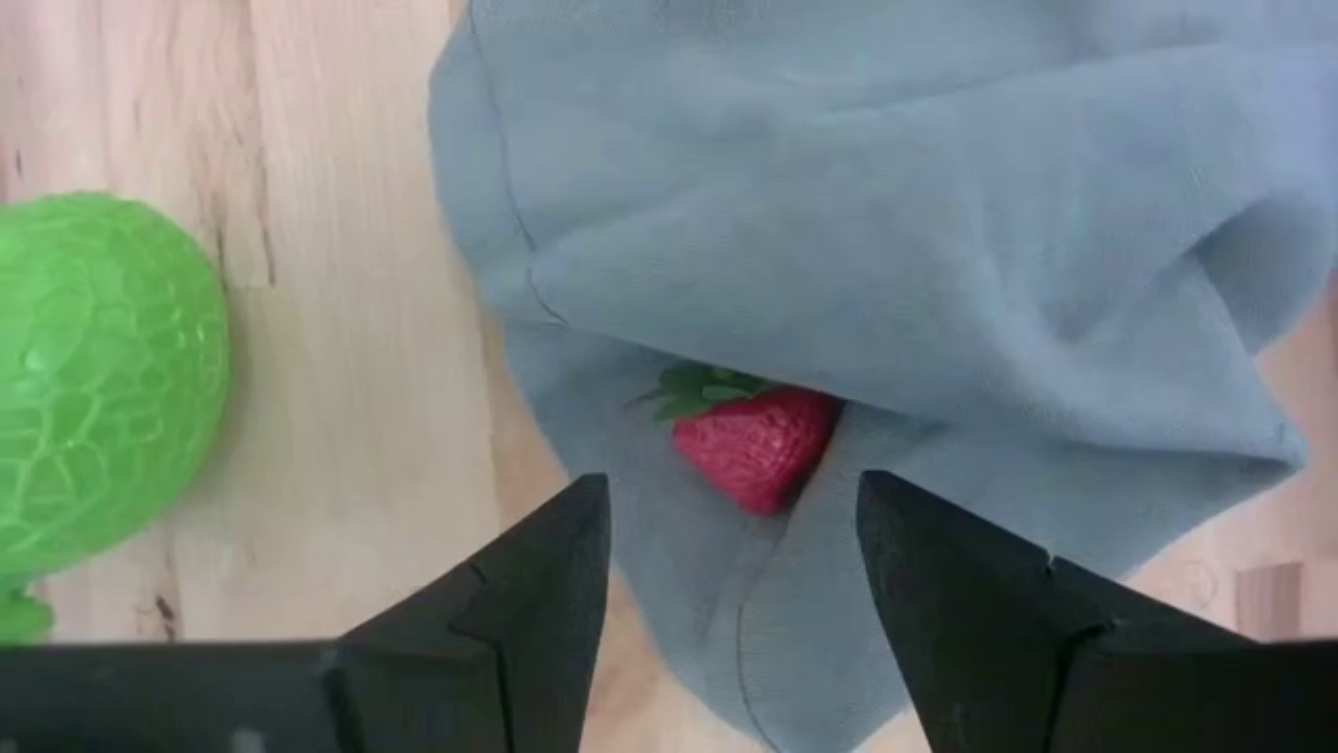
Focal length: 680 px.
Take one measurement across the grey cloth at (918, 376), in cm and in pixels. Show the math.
Real size ~ 12.9 cm
Edge pixels: (517, 376), (1259, 376)
Apparent size = 1259 - 517 = 742 px
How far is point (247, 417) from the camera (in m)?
0.149
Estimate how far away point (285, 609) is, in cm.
14.8
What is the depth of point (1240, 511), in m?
0.172
